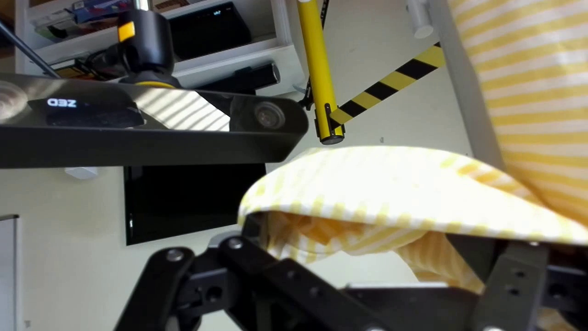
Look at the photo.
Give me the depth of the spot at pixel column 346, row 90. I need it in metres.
1.617m
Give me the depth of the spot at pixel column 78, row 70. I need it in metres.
1.566m
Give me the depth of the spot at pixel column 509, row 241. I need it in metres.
0.117m
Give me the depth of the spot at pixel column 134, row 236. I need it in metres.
1.513m
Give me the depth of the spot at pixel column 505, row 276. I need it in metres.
0.091m
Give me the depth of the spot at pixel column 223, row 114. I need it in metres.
0.182m
